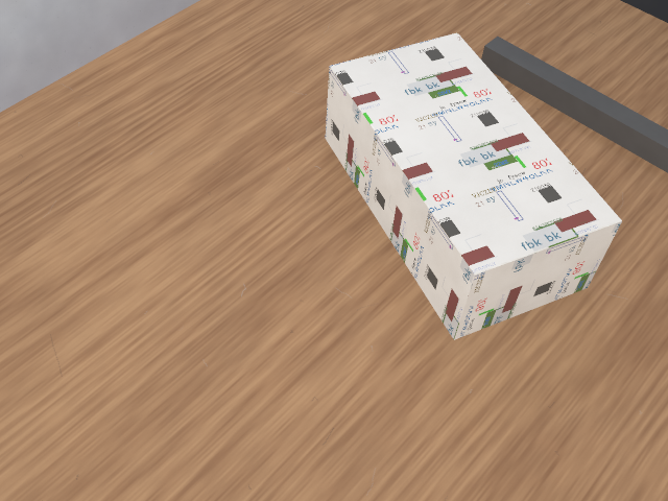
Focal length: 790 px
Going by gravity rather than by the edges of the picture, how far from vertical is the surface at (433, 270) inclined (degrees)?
0
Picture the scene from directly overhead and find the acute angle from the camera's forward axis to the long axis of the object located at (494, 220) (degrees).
29
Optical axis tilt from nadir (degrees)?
38
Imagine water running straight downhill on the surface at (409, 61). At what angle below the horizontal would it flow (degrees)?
0
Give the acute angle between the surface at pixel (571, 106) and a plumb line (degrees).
0
